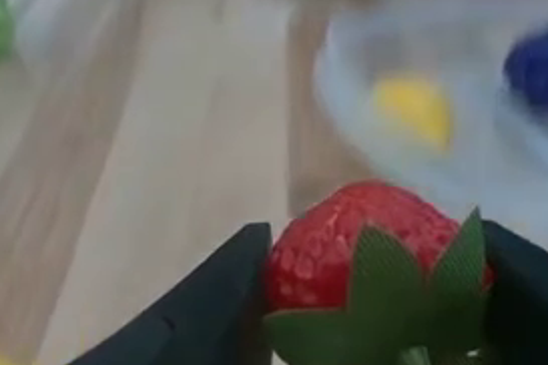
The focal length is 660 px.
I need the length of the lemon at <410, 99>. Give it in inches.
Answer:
1.5 in
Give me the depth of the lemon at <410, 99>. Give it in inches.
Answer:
11.2 in
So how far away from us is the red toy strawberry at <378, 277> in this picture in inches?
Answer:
3.3 in
